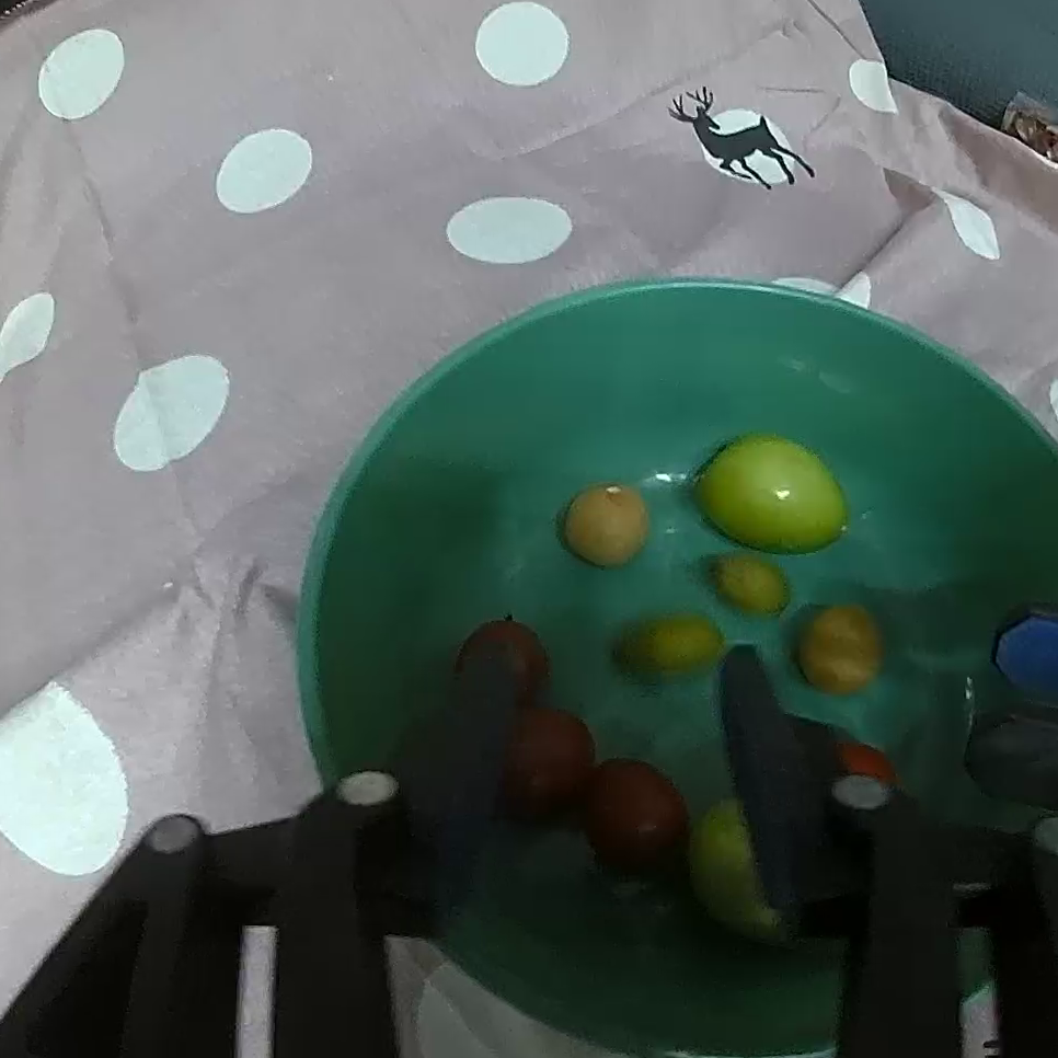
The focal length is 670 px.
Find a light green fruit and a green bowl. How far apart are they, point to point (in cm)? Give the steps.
Light green fruit: at (763, 493), depth ~ 21.3 cm
Green bowl: at (970, 522), depth ~ 20.2 cm
Offset across the image ~ 7.1 cm
Depth offset = 21.3 - 20.2 = 1.1 cm
Total distance = sqrt(offset across the image**2 + depth offset**2) = sqrt(7.1**2 + 1.1**2) = 7.2 cm
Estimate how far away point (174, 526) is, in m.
0.230
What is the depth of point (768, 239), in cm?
35.9
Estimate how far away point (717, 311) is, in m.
0.208
